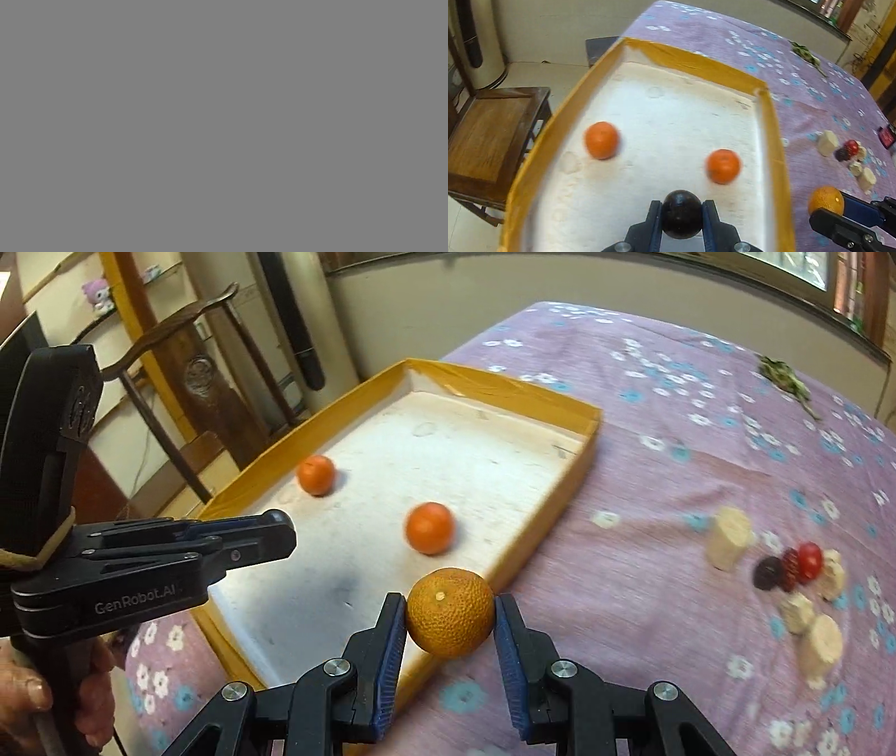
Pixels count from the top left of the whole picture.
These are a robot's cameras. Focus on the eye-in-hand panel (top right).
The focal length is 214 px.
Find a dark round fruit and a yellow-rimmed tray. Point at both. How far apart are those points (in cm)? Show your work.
Dark round fruit: at (682, 214), depth: about 11.1 cm
Yellow-rimmed tray: at (778, 155), depth: about 22.2 cm
Gap in the image plane: about 11.3 cm
Depth gap = 22.2 - 11.1 = 11.1 cm
Straight-line distance = sqrt(gap in the image plane^2 + depth gap^2) = sqrt(11.3^2 + 11.1^2) = 15.8 cm
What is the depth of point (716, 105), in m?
0.293
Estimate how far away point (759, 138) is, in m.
0.276
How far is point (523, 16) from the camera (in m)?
1.031
